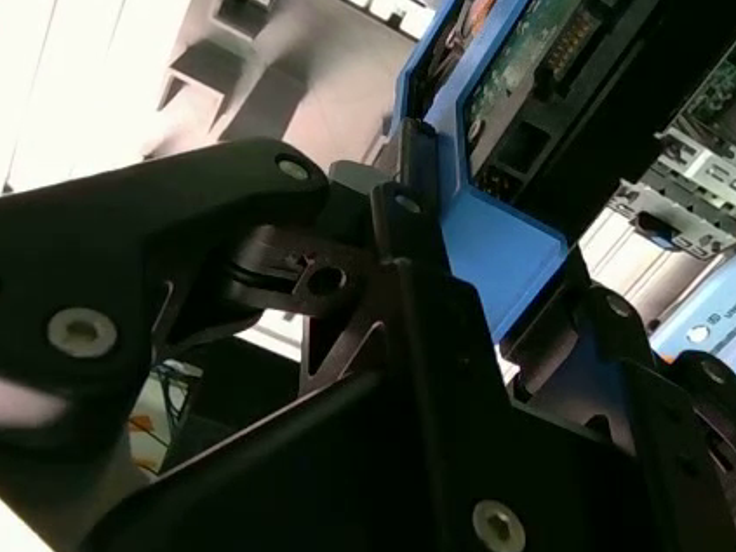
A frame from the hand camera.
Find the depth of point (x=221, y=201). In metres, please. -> about 0.098 m
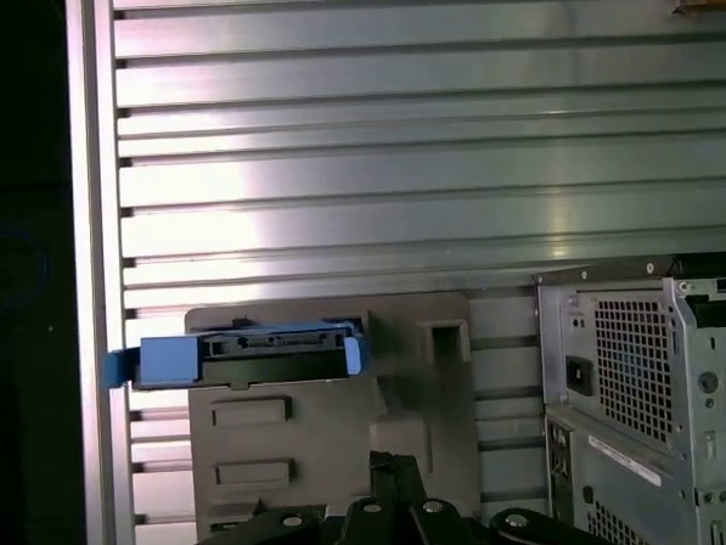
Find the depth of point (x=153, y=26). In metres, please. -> about 0.388 m
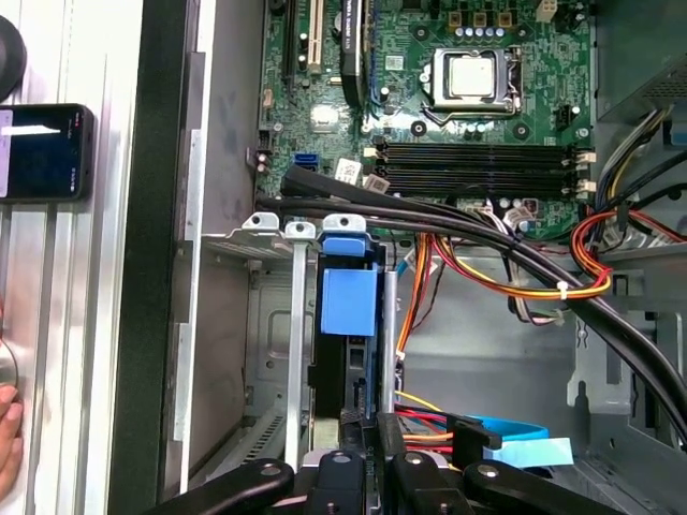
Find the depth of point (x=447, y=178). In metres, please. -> about 0.304 m
